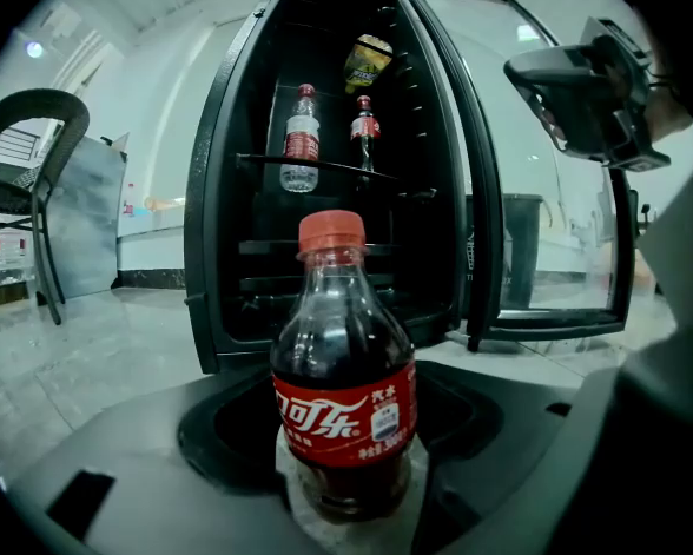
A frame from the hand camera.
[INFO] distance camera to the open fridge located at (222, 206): 14.4 cm
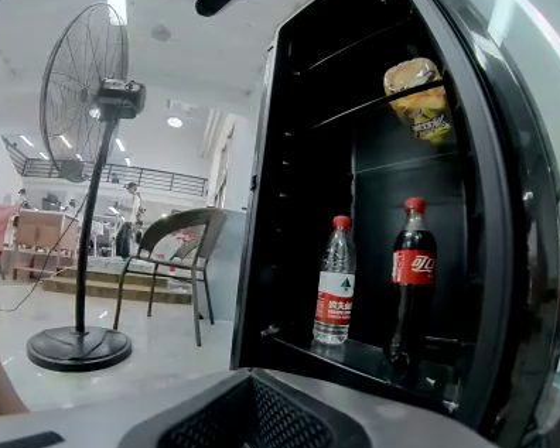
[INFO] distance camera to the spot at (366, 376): 21.1 cm
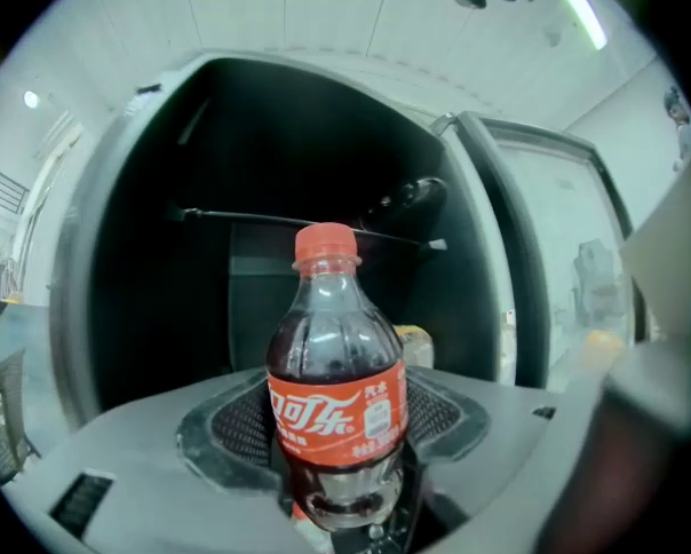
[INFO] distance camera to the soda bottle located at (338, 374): 6.4 cm
